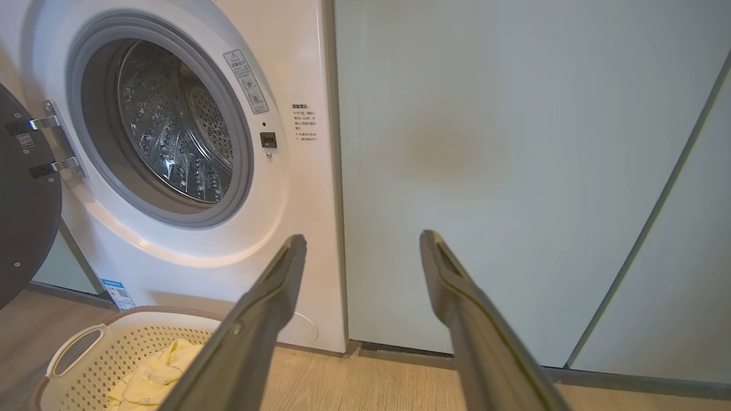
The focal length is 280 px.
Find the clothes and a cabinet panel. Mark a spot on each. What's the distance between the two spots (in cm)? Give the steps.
Clothes: pixel (154, 371), depth ≈ 46.2 cm
Cabinet panel: pixel (485, 172), depth ≈ 35.4 cm
Gap in the image plane ≈ 61.0 cm
Depth gap = 46.2 - 35.4 = 10.8 cm
Distance = √(gap in the image plane² + depth gap²) = √(61.0² + 10.8²) = 61.9 cm
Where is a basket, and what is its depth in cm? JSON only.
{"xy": [85, 343], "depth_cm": 47.7}
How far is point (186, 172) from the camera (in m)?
0.517
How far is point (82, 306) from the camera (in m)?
0.754
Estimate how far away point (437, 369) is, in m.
0.591
